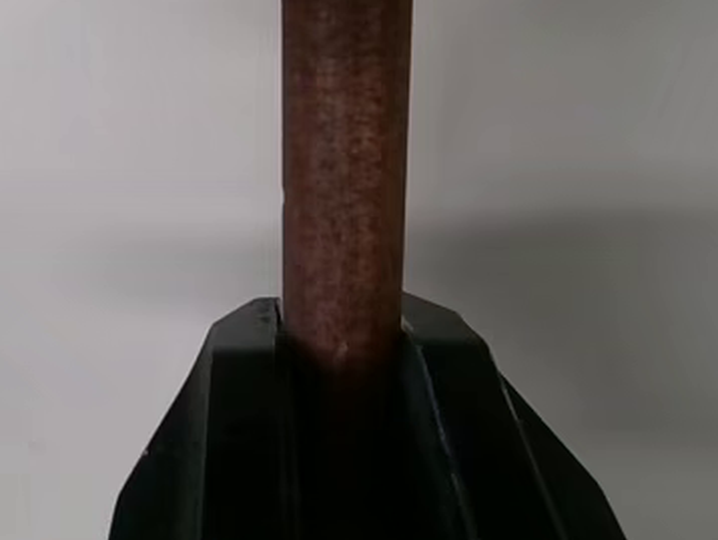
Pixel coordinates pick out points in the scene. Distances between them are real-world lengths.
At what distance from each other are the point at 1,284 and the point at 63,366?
0.019 metres

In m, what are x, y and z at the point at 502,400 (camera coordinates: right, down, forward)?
(0.012, 0.012, 0.073)

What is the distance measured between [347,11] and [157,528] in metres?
0.047

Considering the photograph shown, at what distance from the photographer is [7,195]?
5.28 inches

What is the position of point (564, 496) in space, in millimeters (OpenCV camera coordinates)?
(16, 18, 67)

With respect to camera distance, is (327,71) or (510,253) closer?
(327,71)

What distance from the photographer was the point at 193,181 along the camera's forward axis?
0.421 feet

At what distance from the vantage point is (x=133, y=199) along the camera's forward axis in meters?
0.131

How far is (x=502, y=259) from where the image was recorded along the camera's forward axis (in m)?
0.123

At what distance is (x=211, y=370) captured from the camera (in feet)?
0.243

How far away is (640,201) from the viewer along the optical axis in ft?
0.397

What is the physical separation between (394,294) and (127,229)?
0.226 ft

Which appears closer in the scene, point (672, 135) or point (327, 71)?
point (327, 71)

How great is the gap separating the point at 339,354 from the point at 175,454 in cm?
1.9

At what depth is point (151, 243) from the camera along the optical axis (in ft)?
0.432

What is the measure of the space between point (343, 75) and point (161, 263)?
7.0 centimetres

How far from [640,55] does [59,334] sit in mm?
103

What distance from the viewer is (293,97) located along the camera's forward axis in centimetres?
7.4

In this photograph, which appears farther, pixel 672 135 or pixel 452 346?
pixel 672 135

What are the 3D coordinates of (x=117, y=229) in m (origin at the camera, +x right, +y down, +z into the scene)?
(-0.041, -0.007, 0.132)

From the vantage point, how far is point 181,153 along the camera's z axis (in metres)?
0.128
